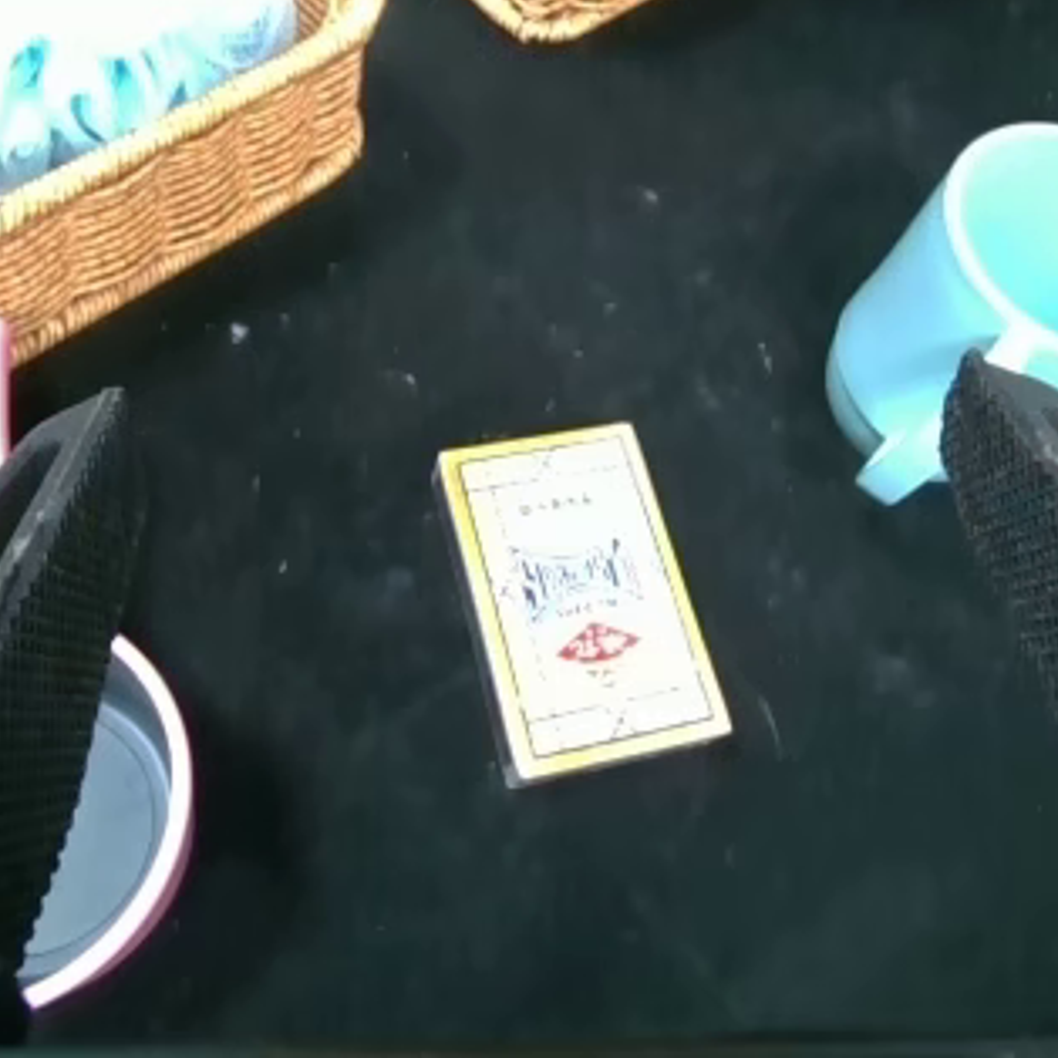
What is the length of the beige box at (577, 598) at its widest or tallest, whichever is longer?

0.097 meters

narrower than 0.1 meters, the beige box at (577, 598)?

yep

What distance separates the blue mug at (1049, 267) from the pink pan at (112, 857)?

0.321 meters

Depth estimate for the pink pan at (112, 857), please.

0.279 meters

